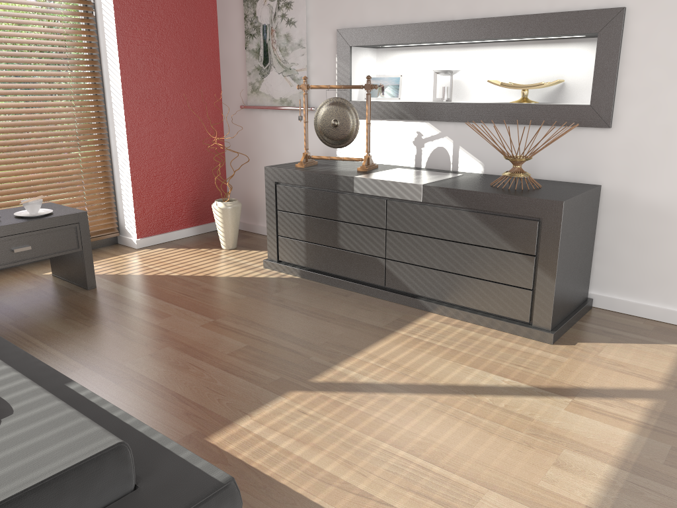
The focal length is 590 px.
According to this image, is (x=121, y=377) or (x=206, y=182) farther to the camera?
(x=206, y=182)

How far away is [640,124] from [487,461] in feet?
5.67

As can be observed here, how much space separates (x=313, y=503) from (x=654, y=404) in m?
1.24

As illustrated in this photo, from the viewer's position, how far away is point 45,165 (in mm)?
3556

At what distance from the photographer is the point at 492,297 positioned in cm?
262

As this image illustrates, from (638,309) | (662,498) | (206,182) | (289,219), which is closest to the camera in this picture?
(662,498)

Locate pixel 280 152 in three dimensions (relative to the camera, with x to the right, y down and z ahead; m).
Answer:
(-0.40, -0.70, 4.03)

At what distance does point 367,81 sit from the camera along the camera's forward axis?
10.2 feet

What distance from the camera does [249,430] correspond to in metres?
1.86

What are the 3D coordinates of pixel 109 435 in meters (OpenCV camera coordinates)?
(-0.51, 0.40, 1.29)

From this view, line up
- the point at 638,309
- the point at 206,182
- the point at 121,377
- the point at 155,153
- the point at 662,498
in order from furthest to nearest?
the point at 206,182 → the point at 155,153 → the point at 638,309 → the point at 121,377 → the point at 662,498

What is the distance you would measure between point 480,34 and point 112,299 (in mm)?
2297

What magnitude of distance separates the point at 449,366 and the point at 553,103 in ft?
4.90

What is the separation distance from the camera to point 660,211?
8.59 ft

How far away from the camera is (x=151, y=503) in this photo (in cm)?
126

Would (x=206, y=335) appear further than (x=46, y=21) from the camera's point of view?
No

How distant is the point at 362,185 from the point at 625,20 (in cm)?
137

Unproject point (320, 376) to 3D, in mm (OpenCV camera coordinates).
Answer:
(-68, 460, 2201)

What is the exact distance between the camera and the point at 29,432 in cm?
130

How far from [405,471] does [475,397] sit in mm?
503

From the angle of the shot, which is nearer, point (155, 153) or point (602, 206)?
point (602, 206)

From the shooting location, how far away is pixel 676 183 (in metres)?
2.56

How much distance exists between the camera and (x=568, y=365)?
7.49 ft
